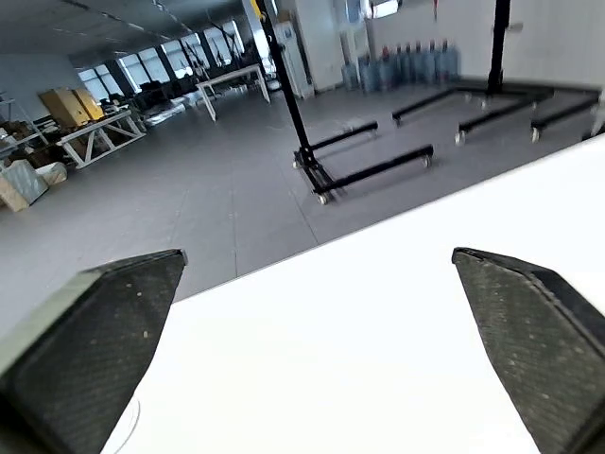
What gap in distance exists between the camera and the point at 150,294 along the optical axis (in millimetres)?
78

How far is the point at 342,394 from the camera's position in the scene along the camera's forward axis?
0.217 meters

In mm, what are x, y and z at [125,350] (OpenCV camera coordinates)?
(-44, 26, 68)

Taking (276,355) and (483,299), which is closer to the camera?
(483,299)

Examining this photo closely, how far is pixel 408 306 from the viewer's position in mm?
261

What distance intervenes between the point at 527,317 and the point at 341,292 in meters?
0.235

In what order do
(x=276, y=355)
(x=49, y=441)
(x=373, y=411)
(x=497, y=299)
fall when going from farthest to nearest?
(x=276, y=355), (x=373, y=411), (x=497, y=299), (x=49, y=441)

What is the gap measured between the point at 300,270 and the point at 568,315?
0.962 feet

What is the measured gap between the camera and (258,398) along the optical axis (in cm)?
23.3

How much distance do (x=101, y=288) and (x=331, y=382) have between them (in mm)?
202

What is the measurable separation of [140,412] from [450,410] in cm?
25.3

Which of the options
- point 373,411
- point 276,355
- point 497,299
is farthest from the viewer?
point 276,355

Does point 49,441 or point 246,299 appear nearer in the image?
point 49,441

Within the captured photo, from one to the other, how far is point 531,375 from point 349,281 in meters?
0.242

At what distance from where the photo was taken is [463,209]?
1.132ft

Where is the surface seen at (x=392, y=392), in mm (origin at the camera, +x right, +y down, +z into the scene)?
(58, 110, 208)

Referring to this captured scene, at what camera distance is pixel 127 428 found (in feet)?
0.800

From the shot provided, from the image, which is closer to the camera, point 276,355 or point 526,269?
point 526,269

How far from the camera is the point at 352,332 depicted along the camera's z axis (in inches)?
10.10

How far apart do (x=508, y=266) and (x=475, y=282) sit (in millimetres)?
13

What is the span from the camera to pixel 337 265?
1.084 ft

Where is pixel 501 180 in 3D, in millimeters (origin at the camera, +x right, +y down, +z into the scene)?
(242, -78, 368)

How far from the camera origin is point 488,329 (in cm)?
7.8
